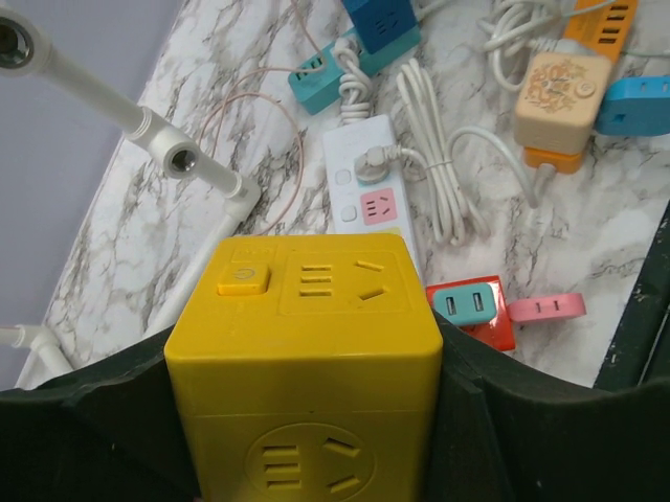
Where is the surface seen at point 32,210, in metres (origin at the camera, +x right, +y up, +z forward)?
(-0.452, 0.067, 0.601)

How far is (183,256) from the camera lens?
1.811ft

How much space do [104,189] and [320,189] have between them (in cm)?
39.4

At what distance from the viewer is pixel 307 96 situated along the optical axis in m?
0.481

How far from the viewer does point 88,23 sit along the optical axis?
0.576 m

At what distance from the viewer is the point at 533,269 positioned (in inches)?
14.68

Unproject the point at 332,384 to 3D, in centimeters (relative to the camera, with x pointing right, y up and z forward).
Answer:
(-0.1, -2.7, 8.5)

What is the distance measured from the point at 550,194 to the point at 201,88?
0.497 meters

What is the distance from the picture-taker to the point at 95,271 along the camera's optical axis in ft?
2.039

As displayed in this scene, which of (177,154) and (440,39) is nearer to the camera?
(177,154)

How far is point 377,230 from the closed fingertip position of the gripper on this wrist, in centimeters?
26.6

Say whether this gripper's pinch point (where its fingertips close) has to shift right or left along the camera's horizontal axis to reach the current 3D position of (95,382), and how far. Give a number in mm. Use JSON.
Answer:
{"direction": "left", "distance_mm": 39}

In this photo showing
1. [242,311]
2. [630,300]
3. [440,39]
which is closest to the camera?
[242,311]

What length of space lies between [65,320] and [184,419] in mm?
666

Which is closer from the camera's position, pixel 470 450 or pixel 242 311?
pixel 470 450

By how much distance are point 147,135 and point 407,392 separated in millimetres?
347

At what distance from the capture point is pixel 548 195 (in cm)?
38.0

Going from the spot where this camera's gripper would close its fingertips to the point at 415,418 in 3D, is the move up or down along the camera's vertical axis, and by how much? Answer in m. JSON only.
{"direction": "down", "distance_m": 0.018}

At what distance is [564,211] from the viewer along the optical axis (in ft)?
1.219

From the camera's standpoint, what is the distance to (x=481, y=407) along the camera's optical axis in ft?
0.224

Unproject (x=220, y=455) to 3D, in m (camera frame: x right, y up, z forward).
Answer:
(-0.027, -0.046, 0.094)

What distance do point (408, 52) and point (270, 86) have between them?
0.189 metres

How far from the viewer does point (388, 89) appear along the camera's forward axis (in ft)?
1.548

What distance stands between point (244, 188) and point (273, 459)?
0.415m

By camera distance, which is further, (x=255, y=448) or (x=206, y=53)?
(x=206, y=53)

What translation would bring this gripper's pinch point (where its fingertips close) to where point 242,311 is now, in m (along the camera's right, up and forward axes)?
(-0.016, 0.006, -0.054)

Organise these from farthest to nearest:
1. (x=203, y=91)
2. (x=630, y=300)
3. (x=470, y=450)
(x=203, y=91), (x=630, y=300), (x=470, y=450)
